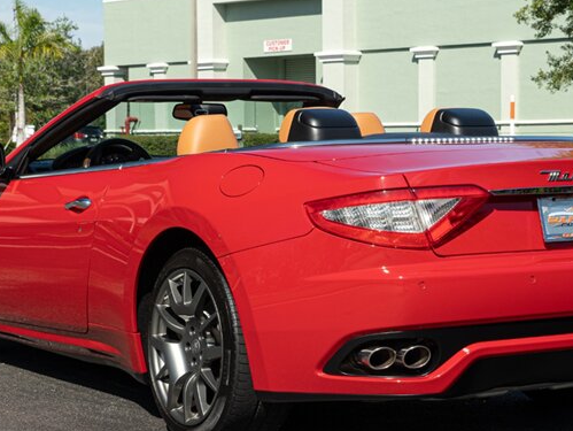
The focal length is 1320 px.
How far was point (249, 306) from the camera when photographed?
482 centimetres

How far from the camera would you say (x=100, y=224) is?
5.68 m

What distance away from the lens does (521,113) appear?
4707cm

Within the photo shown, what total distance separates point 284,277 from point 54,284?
5.66 feet

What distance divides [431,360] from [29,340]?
2525 mm

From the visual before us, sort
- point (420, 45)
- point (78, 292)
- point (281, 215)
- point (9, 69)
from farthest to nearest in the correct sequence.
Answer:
point (9, 69)
point (420, 45)
point (78, 292)
point (281, 215)

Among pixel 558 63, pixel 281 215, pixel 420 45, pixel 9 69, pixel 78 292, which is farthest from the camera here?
pixel 9 69

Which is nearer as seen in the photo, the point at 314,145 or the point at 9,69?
the point at 314,145

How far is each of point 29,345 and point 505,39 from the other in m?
42.0

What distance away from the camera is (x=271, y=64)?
5522 centimetres

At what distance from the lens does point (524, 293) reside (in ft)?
15.1

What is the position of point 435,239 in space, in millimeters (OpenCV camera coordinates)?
(517, 83, 4570)

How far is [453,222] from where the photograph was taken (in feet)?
15.1

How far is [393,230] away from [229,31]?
167 ft

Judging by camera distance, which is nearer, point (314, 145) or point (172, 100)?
point (314, 145)

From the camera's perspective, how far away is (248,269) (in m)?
4.83

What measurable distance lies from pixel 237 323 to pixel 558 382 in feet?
3.94

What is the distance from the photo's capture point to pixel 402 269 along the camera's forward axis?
14.8 ft

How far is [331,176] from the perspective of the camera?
15.4 ft

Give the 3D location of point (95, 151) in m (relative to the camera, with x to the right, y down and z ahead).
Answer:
(-0.95, -0.32, 6.60)

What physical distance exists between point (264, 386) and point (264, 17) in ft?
163

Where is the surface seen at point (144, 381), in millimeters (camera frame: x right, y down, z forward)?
(-607, 704, 5619)

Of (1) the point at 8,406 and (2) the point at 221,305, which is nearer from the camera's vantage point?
(2) the point at 221,305
